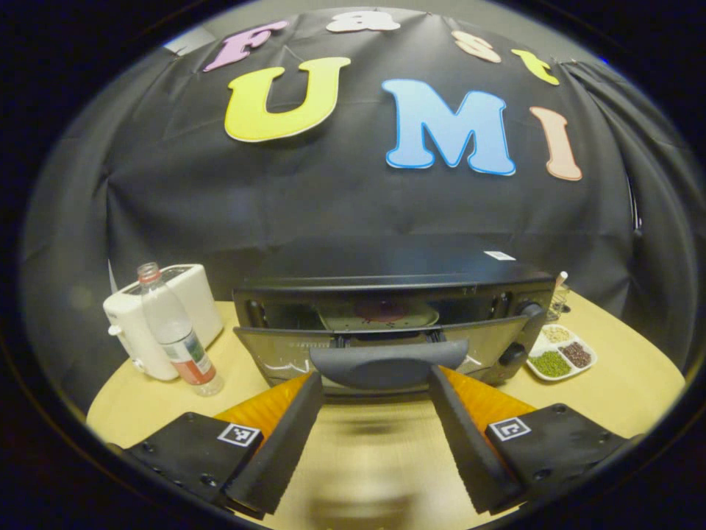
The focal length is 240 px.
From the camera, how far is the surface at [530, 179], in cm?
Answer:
Roughly 50.2 cm from the viewpoint.
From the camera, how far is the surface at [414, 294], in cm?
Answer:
Roughly 19.3 cm from the viewpoint.
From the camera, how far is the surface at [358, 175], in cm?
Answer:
Roughly 50.9 cm from the viewpoint.
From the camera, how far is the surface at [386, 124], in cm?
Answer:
Roughly 47.3 cm from the viewpoint.
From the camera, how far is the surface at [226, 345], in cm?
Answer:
Roughly 39.9 cm from the viewpoint.
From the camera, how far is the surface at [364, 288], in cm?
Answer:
Roughly 19.7 cm from the viewpoint.
